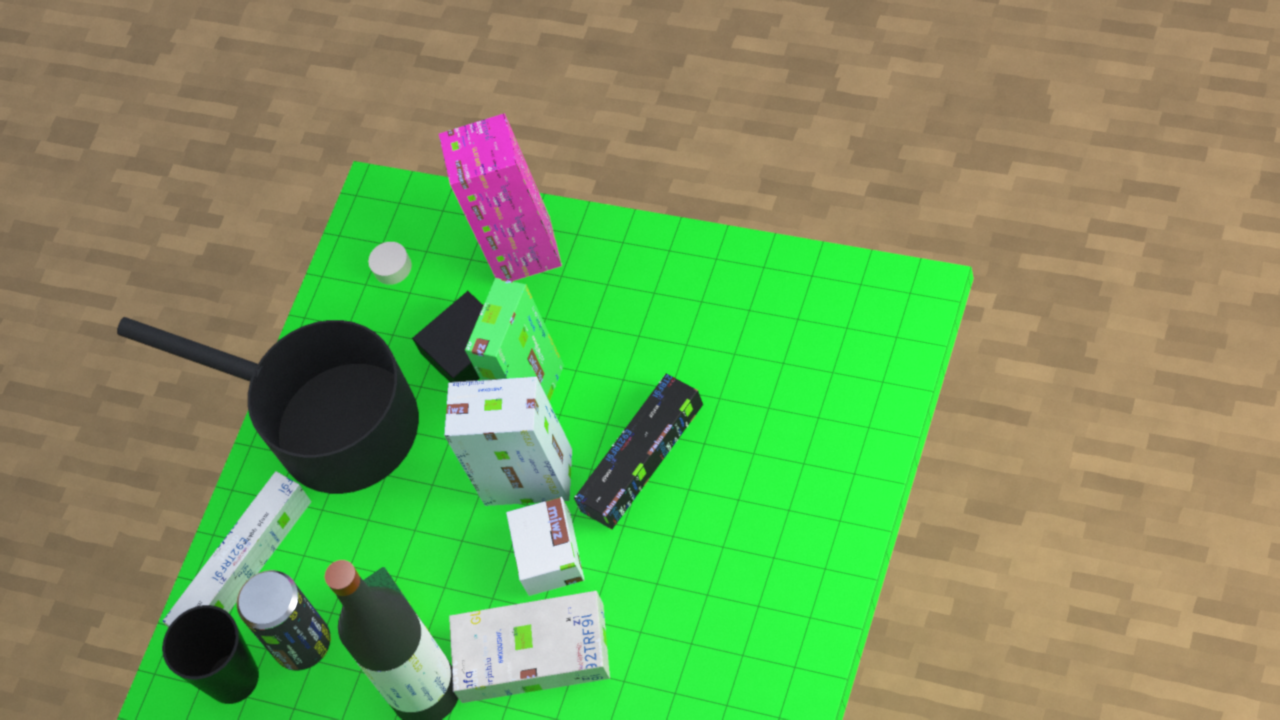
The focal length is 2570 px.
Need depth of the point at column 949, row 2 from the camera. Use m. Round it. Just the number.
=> 4.1
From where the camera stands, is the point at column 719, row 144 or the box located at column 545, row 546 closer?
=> box located at column 545, row 546
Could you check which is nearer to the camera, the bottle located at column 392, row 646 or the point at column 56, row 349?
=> bottle located at column 392, row 646
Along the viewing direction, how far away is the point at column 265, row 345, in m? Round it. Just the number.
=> 4.1
